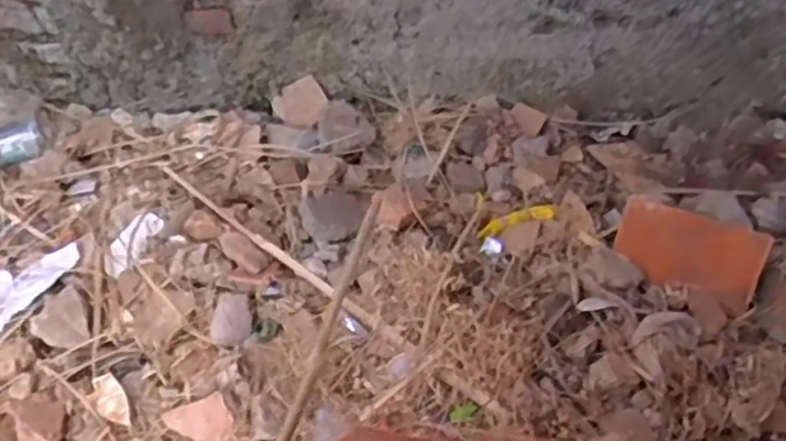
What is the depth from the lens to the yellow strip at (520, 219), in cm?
113.4
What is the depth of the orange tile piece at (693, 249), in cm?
103.8
